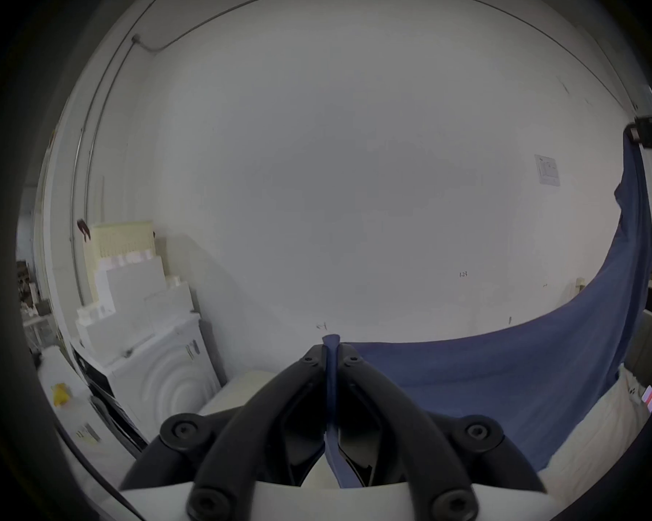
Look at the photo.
<question>Depth estimate for the spot at pixel 440,333, please. Reply in plain English.</question>
<answer>828 millimeters or so.</answer>
<question>Based on this photo, what's the distance between the spot at pixel 307,315 and the spot at pixel 443,232? Reply in plain English.</question>
<answer>About 691 millimeters, straight-line.</answer>
<question>what is distance between the spot at pixel 242,257 and the spot at pixel 460,255
Reply in plain English.</question>
<answer>I'd say 976 millimeters.</answer>
<question>What's the distance from my viewpoint to the spot at pixel 443,232? Reply in plain English.</question>
<answer>About 763 millimeters from the camera.</answer>
<question>What's the spatial distance between the spot at pixel 459,271 and the spot at pixel 386,324? Reply in plain English.</question>
<answer>Approximately 399 millimeters.</answer>
<question>Estimate the distance between the camera and the spot at pixel 460,255. Reply in plain English.</question>
<answer>About 766 millimeters.</answer>
<question>distance camera the spot at pixel 459,271
Reply in plain English.</question>
<answer>The depth is 777 millimeters.</answer>
